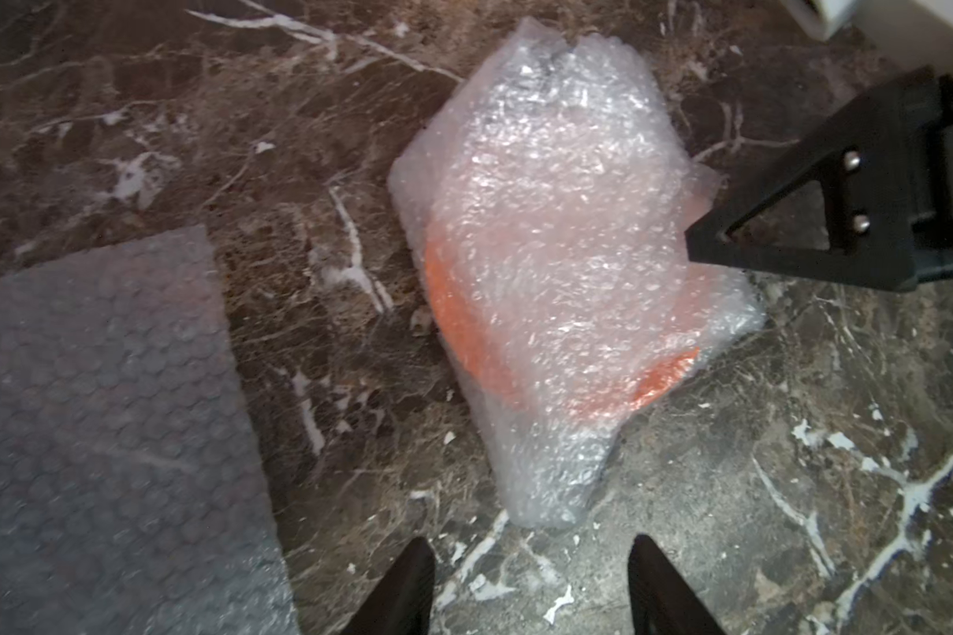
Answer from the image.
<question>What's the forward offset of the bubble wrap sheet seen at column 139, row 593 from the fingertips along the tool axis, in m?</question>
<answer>0.044 m</answer>
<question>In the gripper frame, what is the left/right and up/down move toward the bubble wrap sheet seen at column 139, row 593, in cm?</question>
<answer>left by 17.4 cm; down by 8.7 cm</answer>
